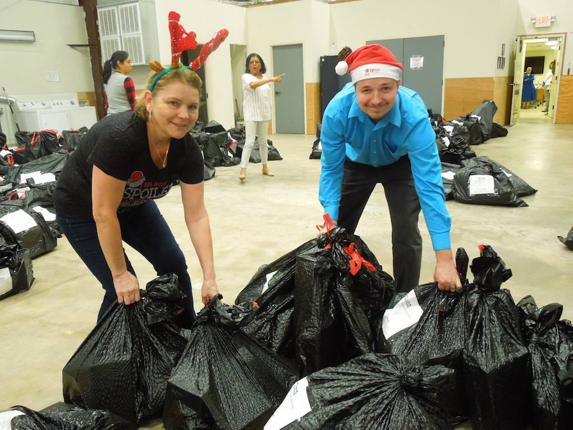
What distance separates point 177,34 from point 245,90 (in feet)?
11.7

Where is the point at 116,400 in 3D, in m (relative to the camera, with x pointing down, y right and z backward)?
(0.55, -0.50, -1.38)

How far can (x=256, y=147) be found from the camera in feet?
21.5

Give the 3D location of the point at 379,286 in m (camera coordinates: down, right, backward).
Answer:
(0.24, 0.31, -1.54)

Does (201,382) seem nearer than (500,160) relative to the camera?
Yes

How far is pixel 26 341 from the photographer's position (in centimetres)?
202

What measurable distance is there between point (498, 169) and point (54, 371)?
11.9ft

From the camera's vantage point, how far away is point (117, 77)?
4.26 meters

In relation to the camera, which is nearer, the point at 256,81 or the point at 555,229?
the point at 555,229

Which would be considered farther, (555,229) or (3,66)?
(3,66)

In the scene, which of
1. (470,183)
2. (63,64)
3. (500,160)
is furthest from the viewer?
(63,64)

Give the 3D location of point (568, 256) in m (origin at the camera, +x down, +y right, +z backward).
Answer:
(0.25, 1.68, -2.78)

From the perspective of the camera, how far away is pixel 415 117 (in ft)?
5.40

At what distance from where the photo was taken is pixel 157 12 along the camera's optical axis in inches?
299

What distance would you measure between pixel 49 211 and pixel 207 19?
596cm

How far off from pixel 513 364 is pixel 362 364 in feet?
1.50

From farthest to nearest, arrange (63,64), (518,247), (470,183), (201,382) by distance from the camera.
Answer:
(63,64), (470,183), (518,247), (201,382)

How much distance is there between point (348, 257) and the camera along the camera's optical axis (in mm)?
1454

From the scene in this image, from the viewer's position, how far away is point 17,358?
1.89 m

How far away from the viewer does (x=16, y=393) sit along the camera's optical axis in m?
1.66

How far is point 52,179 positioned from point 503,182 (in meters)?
4.04

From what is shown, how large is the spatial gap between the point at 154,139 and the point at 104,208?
25 cm

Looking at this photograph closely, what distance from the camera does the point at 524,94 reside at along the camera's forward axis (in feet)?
44.7
